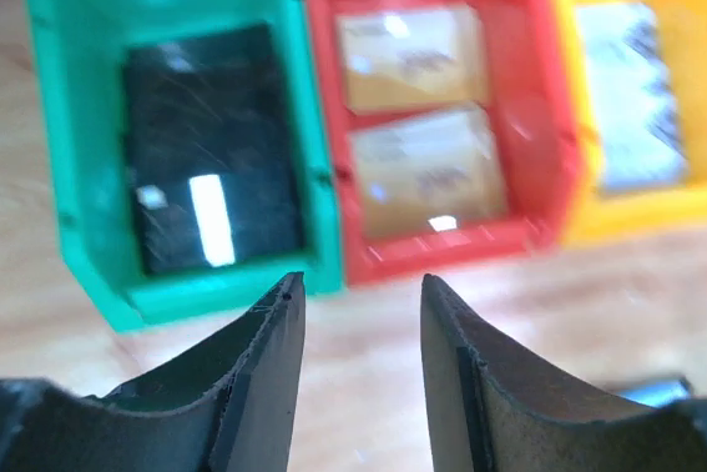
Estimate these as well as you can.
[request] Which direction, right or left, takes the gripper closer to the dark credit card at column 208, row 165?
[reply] Left
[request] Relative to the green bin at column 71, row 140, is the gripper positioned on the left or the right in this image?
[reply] Right
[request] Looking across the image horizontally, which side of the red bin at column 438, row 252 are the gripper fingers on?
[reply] Left
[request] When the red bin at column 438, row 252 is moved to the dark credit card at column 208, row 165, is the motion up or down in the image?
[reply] Up
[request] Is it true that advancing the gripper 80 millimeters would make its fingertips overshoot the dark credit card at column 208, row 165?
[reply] No
